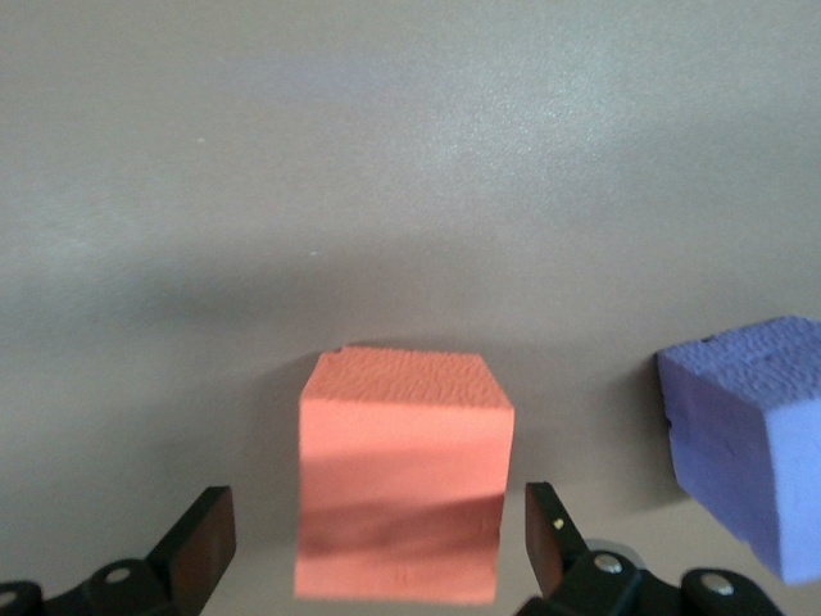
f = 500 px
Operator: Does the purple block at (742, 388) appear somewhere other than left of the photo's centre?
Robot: yes
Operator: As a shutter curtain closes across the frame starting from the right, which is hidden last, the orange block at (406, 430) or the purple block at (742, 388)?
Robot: the orange block
